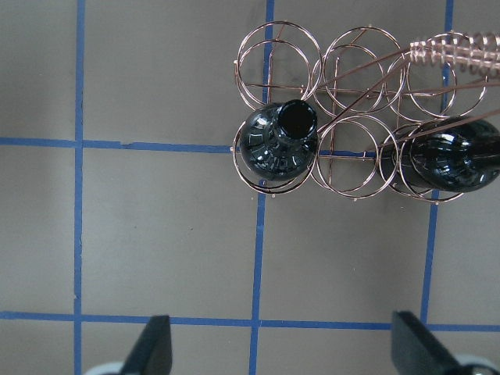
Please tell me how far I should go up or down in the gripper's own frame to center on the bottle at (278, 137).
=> 84 mm up.
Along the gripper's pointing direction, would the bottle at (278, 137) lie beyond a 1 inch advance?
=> Yes.
